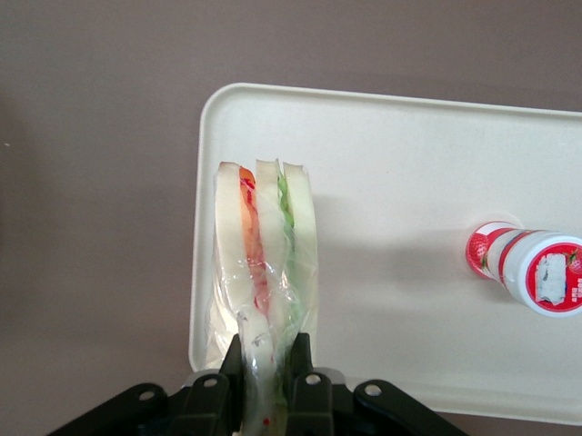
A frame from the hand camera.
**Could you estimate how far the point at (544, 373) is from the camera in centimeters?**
31 centimeters

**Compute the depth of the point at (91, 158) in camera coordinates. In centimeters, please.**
30 centimeters

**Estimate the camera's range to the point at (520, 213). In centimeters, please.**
30 centimeters

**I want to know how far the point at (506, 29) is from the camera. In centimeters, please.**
28 centimeters

